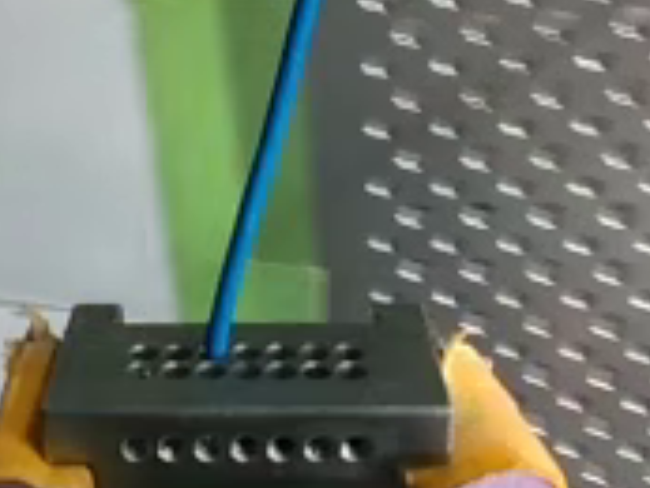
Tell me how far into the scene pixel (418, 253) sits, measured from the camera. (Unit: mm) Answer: The camera is 364 millimeters from pixel (418, 253).
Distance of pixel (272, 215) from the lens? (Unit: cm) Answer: That's 36.5 centimeters.
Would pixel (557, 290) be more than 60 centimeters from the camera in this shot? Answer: No.
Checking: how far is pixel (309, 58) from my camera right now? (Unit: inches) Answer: 13.2 inches from the camera.
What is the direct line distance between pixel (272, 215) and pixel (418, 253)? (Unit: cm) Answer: That's roughly 4.8 centimeters.
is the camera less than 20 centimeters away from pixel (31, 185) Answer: No.
